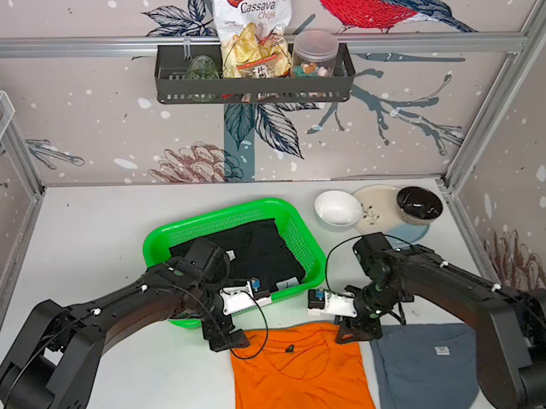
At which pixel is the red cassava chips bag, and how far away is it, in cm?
(255, 42), 84.0 cm
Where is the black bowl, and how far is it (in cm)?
(417, 205), 113.0 cm
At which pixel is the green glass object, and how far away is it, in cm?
(202, 65), 91.6 cm
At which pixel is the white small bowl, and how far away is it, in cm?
(338, 208), 113.0 cm
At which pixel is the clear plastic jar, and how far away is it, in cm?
(315, 49), 83.9 cm
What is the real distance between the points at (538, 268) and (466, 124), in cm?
41.9
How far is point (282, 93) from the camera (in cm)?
91.8
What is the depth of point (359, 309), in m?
0.81
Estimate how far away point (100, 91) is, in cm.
107.4
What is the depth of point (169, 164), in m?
1.24
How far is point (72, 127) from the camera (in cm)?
114.7
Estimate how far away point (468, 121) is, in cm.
115.1
